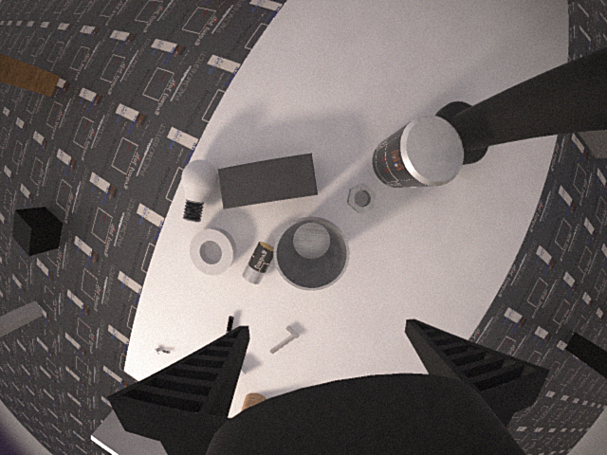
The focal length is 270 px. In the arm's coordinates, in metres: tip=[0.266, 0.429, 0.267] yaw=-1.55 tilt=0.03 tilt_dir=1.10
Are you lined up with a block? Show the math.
Block: pixel (267, 181)
Spot straight below the gripper: (317, 238)
Offset right in the picture ≈ -0.056 m
Offset up in the picture ≈ 0.073 m
Picture right, in the arm's axes = (cos(yaw), sin(yaw)) = (cos(-1.55), sin(-1.55)) = (0.021, -1.000)
Picture up, in the arm's axes = (-sin(yaw), cos(yaw)) = (1.000, 0.021)
Move = offset right × picture right + offset up × picture up = -0.056 × (0.021, -1.000) + 0.073 × (1.000, 0.021) = (0.072, 0.058) m
Target = tip + move = (0.266, 0.429) + (0.072, 0.058) = (0.338, 0.487) m
Length of the move = √(0.072² + 0.058²) = 0.092 m
Lined up (within 0.02 m)? 0.092 ≥ 0.02, so no
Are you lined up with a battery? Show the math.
Battery: pixel (258, 263)
Spot straight below the gripper: (317, 238)
Offset right in the picture ≈ -0.074 m
Offset up in the picture ≈ -0.025 m
Picture right, in the arm's axes = (cos(yaw), sin(yaw)) = (cos(-1.55), sin(-1.55)) = (0.021, -1.000)
Picture up, in the arm's axes = (-sin(yaw), cos(yaw)) = (1.000, 0.021)
Move = offset right × picture right + offset up × picture up = -0.074 × (0.021, -1.000) + (-0.025) × (1.000, 0.021) = (-0.027, 0.073) m
Target = tip + move = (0.266, 0.429) + (-0.027, 0.073) = (0.239, 0.502) m
Length of the move = √((-0.027)² + 0.073²) = 0.078 m
Lined up (within 0.02 m)? 0.078 ≥ 0.02, so no
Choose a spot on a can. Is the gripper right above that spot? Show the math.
Can: pixel (419, 154)
Spot straight below the gripper: (317, 238)
Offset right in the picture ≈ 0.089 m
Offset up in the picture ≈ 0.092 m
Picture right, in the arm's axes = (cos(yaw), sin(yaw)) = (cos(-1.55), sin(-1.55)) = (0.021, -1.000)
Picture up, in the arm's axes = (-sin(yaw), cos(yaw)) = (1.000, 0.021)
Move = offset right × picture right + offset up × picture up = 0.089 × (0.021, -1.000) + 0.092 × (1.000, 0.021) = (0.094, -0.087) m
Target = tip + move = (0.266, 0.429) + (0.094, -0.087) = (0.360, 0.342) m
Length of the move = √(0.094² + (-0.087)²) = 0.128 m
Lined up (within 0.02 m)? 0.128 ≥ 0.02, so no
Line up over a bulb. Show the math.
Bulb: pixel (197, 187)
Spot straight below the gripper: (317, 238)
Offset right in the picture ≈ -0.142 m
Offset up in the picture ≈ 0.071 m
Picture right, in the arm's axes = (cos(yaw), sin(yaw)) = (cos(-1.55), sin(-1.55)) = (0.021, -1.000)
Picture up, in the arm's axes = (-sin(yaw), cos(yaw)) = (1.000, 0.021)
Move = offset right × picture right + offset up × picture up = -0.142 × (0.021, -1.000) + 0.071 × (1.000, 0.021) = (0.068, 0.143) m
Target = tip + move = (0.266, 0.429) + (0.068, 0.143) = (0.334, 0.572) m
Length of the move = √(0.068² + 0.143²) = 0.158 m
Lined up to begin with (within 0.02 m)? 0.158 ≥ 0.02, so no
